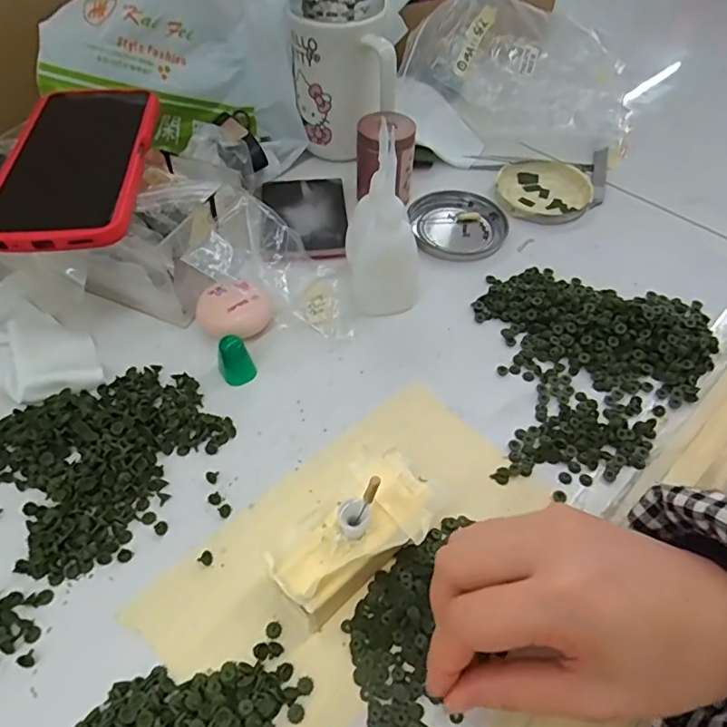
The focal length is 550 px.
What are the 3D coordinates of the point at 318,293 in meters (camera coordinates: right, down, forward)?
(-0.032, -0.049, 0.384)

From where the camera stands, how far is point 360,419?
0.327 metres

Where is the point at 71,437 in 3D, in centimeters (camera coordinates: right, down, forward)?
(-16.4, 4.2, 30.7)

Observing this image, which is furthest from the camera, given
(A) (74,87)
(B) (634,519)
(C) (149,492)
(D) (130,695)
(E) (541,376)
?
(A) (74,87)

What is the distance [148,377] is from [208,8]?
1.019 ft

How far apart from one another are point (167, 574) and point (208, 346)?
0.471ft

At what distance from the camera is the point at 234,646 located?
249mm

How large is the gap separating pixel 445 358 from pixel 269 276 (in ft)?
0.422

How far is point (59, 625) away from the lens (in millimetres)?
254

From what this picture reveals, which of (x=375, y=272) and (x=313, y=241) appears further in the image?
(x=313, y=241)

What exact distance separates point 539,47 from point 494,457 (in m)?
0.422

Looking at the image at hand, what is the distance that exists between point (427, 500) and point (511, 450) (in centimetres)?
7.9

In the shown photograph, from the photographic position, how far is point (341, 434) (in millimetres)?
320

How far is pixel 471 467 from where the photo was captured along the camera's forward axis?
308mm

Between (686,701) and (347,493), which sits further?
(347,493)

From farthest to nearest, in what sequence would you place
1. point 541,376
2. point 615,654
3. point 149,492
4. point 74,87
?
point 74,87, point 541,376, point 149,492, point 615,654

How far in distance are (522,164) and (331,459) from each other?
331mm

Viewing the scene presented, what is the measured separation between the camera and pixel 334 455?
12.23 inches

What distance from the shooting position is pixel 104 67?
1.356 feet

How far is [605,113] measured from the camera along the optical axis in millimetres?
525

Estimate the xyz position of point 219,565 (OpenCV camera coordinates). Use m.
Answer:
(-0.072, 0.101, 0.272)

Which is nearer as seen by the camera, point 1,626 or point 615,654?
point 615,654

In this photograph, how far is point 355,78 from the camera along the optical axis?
1.426 feet
